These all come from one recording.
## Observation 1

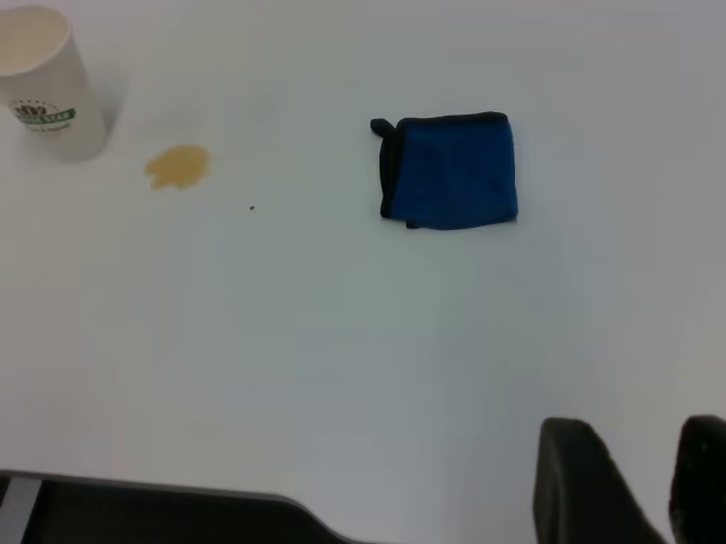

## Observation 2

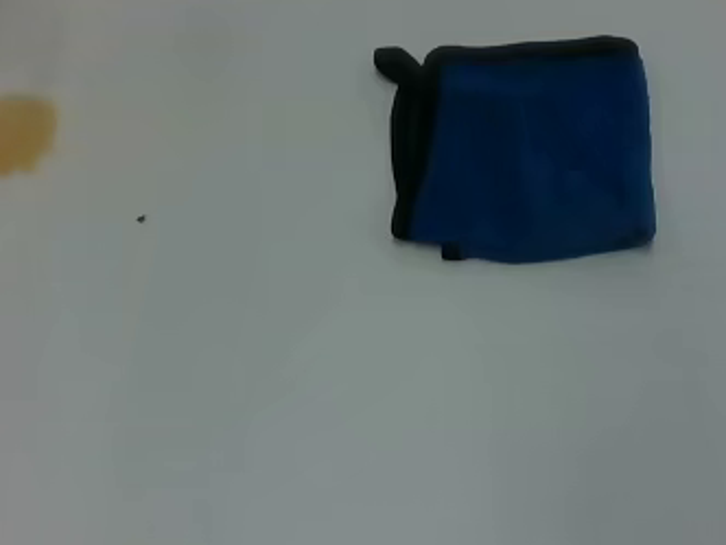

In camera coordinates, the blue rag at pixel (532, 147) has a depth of 59 centimeters.
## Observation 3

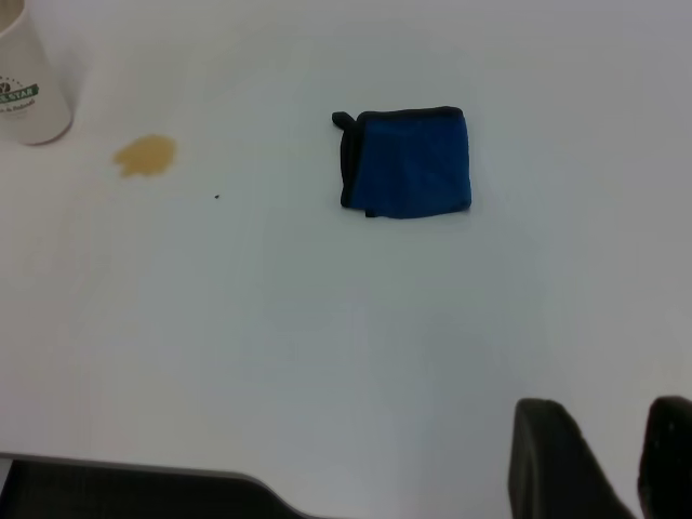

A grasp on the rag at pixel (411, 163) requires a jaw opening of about 11 centimeters.
